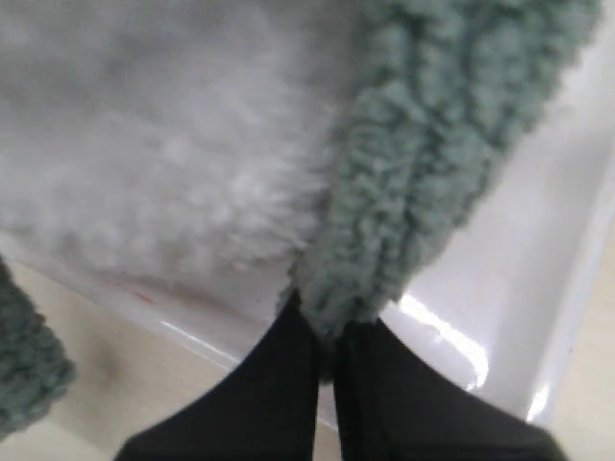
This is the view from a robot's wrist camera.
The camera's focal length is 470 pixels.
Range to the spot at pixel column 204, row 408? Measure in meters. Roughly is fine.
0.06
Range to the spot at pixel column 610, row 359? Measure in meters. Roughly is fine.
0.15
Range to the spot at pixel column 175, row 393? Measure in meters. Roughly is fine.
0.16
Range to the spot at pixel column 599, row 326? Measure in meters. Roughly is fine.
0.15
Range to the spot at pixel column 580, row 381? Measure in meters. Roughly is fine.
0.15
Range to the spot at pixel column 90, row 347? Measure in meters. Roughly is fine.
0.16
